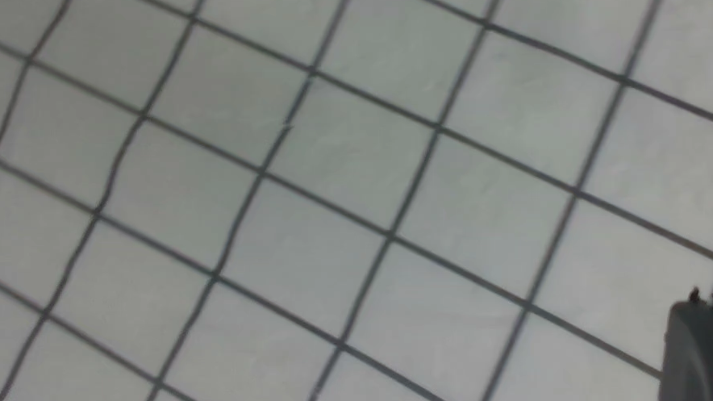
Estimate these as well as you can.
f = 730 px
### I want to know how far the point at (340, 280) is from the camera.
[A] 16.4 cm
[B] 24.3 cm
B

### quick check: the point at (594, 348) or the point at (137, 168) closer to cam?
[A] the point at (594, 348)
[B] the point at (137, 168)
A

### Camera distance of the point at (56, 65)?
[A] 203.9 cm
[B] 28.0 cm
[C] 105.2 cm
[D] 54.3 cm
B

